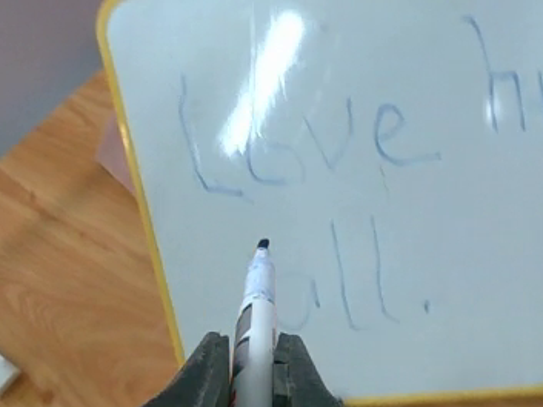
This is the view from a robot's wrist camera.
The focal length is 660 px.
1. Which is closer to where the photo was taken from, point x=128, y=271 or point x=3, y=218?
In this photo, of point x=128, y=271 and point x=3, y=218, the one closer to the camera is point x=128, y=271.
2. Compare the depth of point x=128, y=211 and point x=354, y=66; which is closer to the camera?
Between point x=354, y=66 and point x=128, y=211, the nearer to the camera turns out to be point x=354, y=66.
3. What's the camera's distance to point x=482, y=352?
Looking through the camera, point x=482, y=352 is about 38.1cm away.
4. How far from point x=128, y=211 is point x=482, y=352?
In the real scene, point x=482, y=352 and point x=128, y=211 are separated by 39.6cm, point to point.
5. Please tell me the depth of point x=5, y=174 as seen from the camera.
The scene depth at point x=5, y=174 is 78.4cm.
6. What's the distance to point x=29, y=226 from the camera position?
Point x=29, y=226 has a depth from the camera of 70.0cm.
